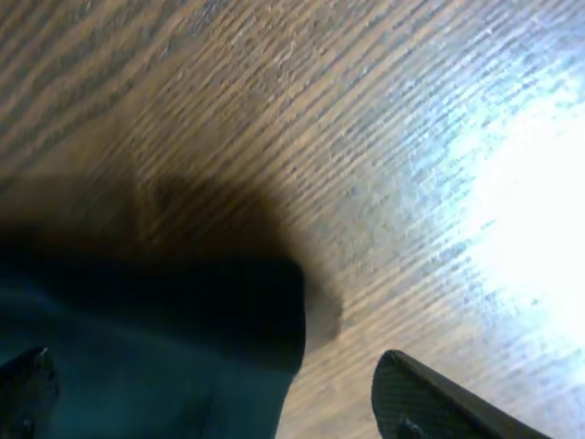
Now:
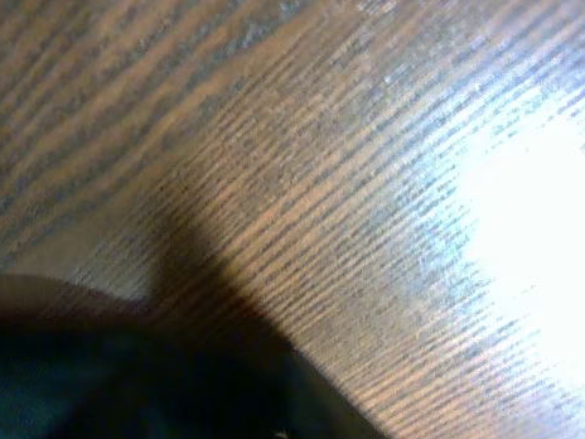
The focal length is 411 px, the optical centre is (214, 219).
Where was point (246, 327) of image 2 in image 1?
[247, 228]
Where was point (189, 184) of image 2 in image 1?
[194, 85]
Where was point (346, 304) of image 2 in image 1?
[340, 203]
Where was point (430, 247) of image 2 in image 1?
[419, 144]
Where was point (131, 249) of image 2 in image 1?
[140, 151]
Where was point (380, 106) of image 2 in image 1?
[372, 2]
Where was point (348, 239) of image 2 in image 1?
[343, 136]
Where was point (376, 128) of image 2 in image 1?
[368, 23]
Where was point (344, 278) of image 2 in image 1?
[339, 176]
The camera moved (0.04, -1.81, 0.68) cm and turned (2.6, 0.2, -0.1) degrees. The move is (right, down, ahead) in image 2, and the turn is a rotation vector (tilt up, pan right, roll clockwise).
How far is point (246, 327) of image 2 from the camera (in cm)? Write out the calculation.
Match in image 1: (247, 228)
Lens distortion: small
Corrected for the turn = (247, 228) rotated by (-2.6, -0.2, 0.1) degrees = (246, 247)
Disparity in y = 247 - 327 = -80 px
Pixels from centre = 247 - 219 = 28 px
Depth = (focal length × move down - pixels from centre × move ahead) / disparity = (411 × (-1.81) - 28 × 0.68) / (-80) = (-743.91 - 19.04) / (-80) = -762.95 / (-80) = 9.5 cm
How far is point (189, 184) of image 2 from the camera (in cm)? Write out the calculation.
Match in image 1: (194, 85)
Lens distortion: small
Corrected for the turn = (194, 85) rotated by (-2.6, -0.2, 0.1) degrees = (193, 105)
Disparity in y = 105 - 184 = -79 px
Pixels from centre = 105 - 219 = -114 px
Depth = (focal length × move down - pixels from centre × move ahead) / disparity = (411 × (-1.81) - (-114) × 0.68) / (-79) = (-743.91 - (-77.52)) / (-79) = -666.39 / (-79) = 8.4 cm
